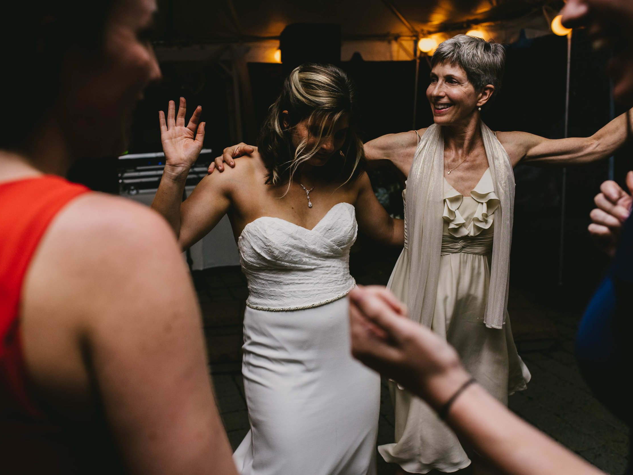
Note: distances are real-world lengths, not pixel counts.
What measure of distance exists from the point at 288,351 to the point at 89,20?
1.84 meters

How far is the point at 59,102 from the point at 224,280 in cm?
626

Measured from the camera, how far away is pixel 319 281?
2.46 m

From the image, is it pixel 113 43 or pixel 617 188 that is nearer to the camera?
pixel 113 43

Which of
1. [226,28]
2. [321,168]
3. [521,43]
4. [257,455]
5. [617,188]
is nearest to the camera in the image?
[617,188]

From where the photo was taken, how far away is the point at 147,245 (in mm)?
701

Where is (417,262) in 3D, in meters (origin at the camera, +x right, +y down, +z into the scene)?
(0.53, 0.13, 2.73)

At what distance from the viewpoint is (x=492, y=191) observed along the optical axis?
8.94 feet

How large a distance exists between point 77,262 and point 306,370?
6.00 feet

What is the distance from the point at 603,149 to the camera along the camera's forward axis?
2.82m

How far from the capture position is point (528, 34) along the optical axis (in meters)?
5.46

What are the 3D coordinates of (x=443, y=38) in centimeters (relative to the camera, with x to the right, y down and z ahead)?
(168, -262, 682)

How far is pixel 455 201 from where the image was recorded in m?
2.73

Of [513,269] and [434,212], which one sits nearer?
[434,212]

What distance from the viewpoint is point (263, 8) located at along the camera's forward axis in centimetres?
629

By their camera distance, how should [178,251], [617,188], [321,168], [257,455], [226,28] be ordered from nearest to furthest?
[178,251] < [617,188] < [257,455] < [321,168] < [226,28]

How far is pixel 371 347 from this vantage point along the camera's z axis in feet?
2.78

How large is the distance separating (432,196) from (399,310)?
193 centimetres

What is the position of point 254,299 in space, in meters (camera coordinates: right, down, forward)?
(-0.30, 0.30, 2.49)

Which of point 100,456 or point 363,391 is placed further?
point 363,391

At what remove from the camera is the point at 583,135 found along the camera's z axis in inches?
284

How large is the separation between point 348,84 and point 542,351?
11.6ft

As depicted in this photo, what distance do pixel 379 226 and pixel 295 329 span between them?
0.83 m
